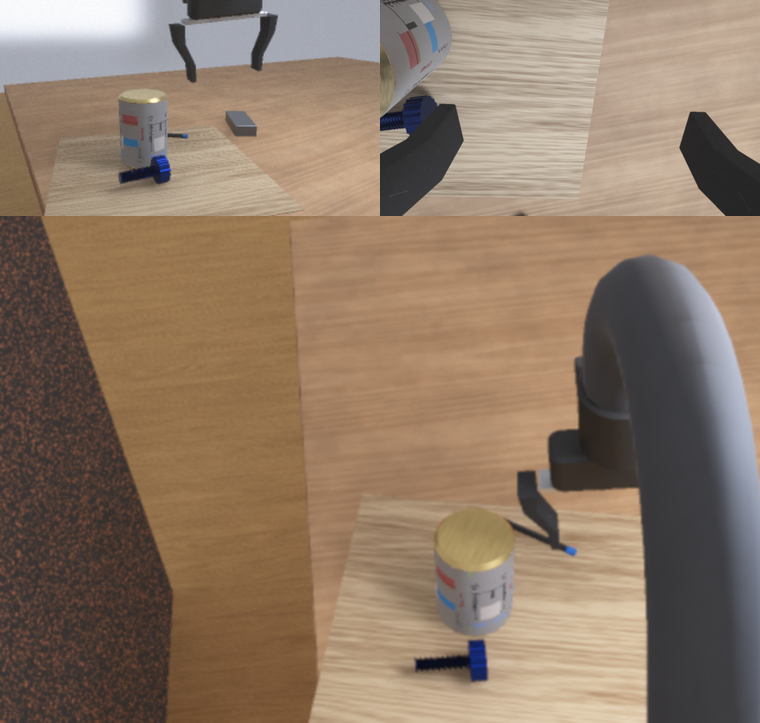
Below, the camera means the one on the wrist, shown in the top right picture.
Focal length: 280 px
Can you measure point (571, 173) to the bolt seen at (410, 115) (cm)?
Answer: 17.4 cm
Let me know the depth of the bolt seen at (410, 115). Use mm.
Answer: 231 mm
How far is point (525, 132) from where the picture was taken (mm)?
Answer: 287 mm
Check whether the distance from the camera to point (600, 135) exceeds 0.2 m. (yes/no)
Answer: Yes
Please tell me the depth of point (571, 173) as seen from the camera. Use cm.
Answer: 31.6 cm
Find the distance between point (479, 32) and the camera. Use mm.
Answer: 239 mm
